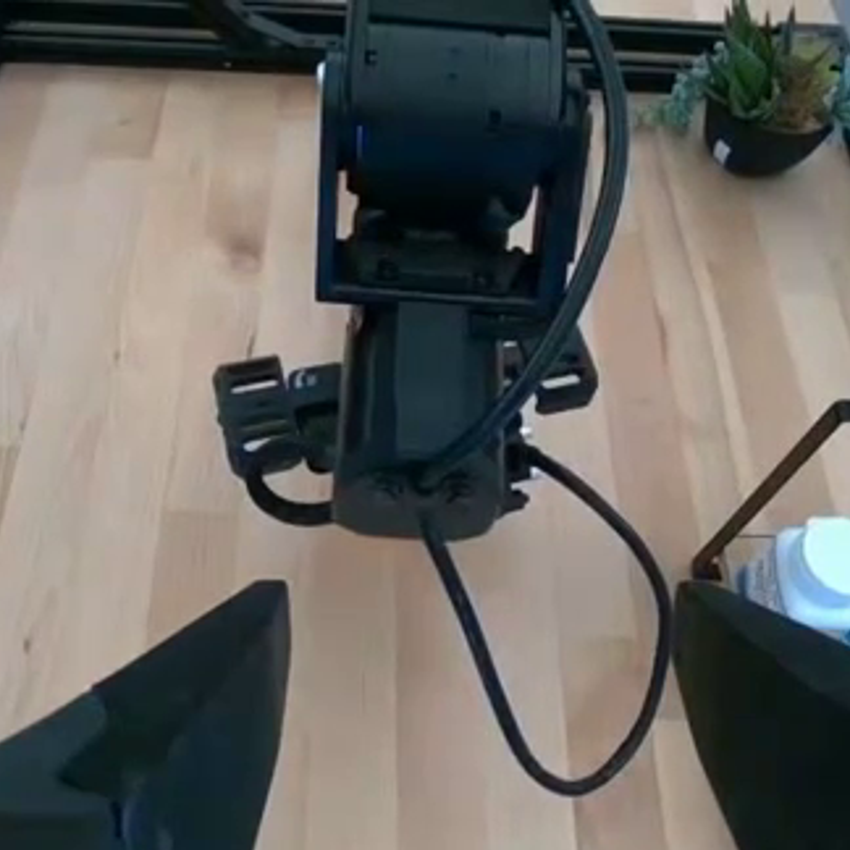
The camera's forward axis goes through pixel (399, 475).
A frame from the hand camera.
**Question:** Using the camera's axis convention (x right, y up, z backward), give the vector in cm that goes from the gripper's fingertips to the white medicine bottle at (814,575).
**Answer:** [17.9, -3.1, -27.4]

